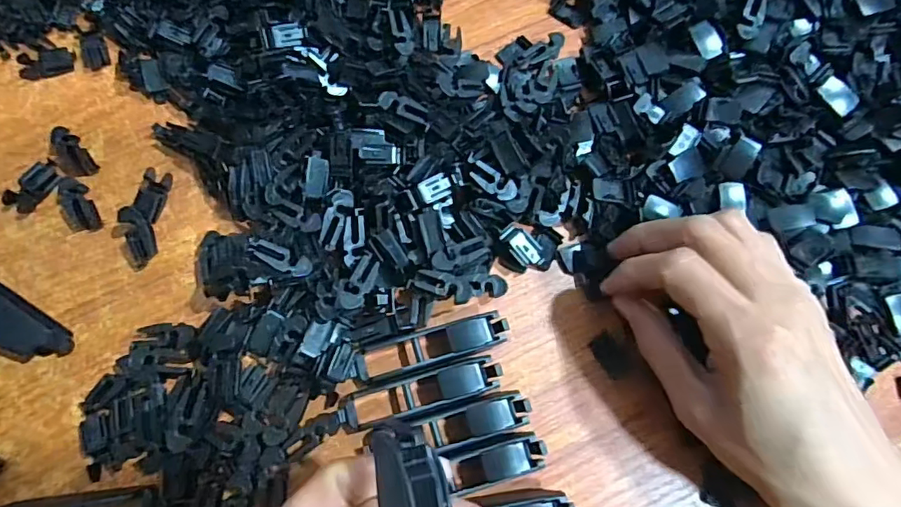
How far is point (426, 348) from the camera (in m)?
0.24
